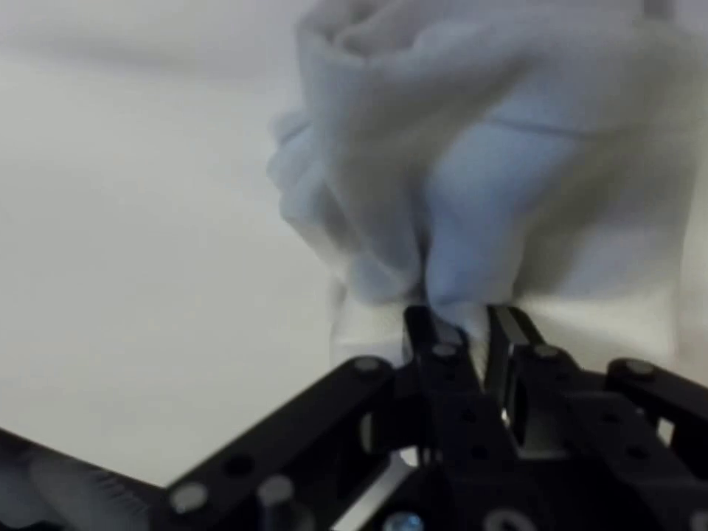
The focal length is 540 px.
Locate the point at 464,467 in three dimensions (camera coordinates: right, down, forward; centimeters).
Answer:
(1.7, 3.2, 8.4)

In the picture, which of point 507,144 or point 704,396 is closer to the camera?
point 704,396

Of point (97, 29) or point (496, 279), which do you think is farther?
point (496, 279)

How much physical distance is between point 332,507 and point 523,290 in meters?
0.10

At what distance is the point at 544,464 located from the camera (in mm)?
96

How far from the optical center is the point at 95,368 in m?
0.25

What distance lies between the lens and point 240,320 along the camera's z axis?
21.9cm

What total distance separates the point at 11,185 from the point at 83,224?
0.02 m

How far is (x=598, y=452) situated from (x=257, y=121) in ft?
0.38

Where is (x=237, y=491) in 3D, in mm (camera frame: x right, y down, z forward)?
(-18, 35, 84)

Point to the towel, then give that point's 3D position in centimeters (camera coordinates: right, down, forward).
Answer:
[479,148], at (3.5, -3.3, 15.0)

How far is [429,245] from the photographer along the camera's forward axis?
0.17m

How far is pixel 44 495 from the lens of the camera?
3.016 feet

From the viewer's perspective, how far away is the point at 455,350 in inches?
5.03

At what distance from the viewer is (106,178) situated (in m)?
0.17

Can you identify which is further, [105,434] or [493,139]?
[105,434]

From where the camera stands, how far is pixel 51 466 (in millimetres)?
918

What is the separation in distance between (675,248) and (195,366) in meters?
0.20
